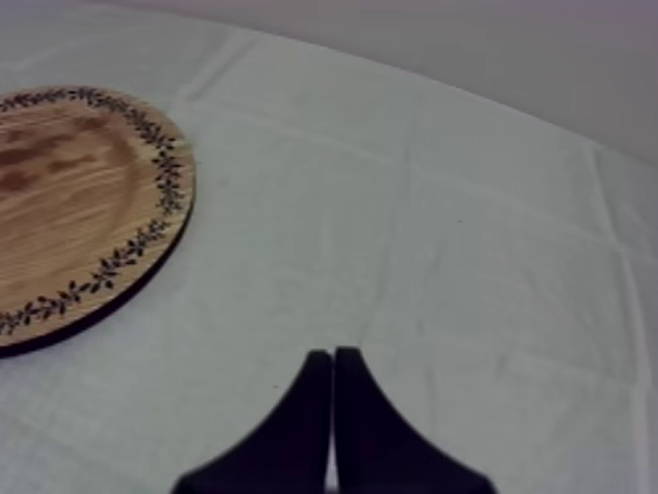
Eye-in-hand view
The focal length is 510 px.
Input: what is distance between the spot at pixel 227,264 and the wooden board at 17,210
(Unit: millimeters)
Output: 173
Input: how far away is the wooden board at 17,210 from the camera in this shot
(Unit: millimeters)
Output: 336
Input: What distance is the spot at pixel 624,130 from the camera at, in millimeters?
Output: 579
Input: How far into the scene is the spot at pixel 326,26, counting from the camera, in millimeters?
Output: 595
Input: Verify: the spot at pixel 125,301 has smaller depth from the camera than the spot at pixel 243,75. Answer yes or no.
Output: yes
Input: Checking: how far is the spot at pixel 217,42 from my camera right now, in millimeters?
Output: 569
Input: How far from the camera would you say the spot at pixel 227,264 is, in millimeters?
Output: 343
